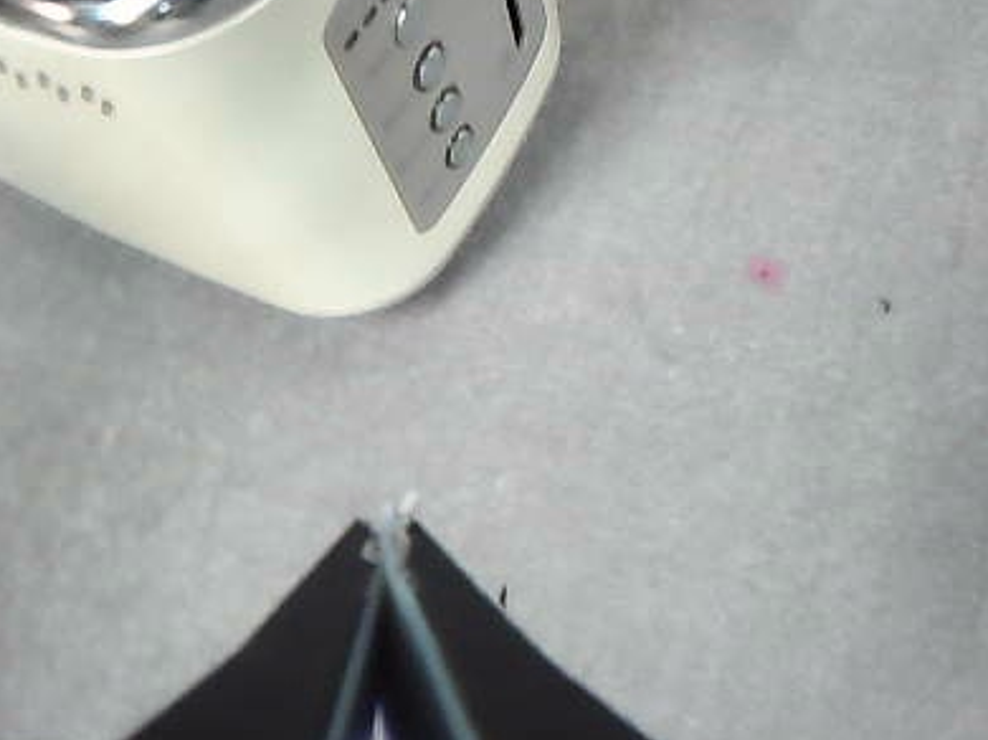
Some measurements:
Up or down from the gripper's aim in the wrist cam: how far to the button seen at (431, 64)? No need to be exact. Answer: Up by 1 inch
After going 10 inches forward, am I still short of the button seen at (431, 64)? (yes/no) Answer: No
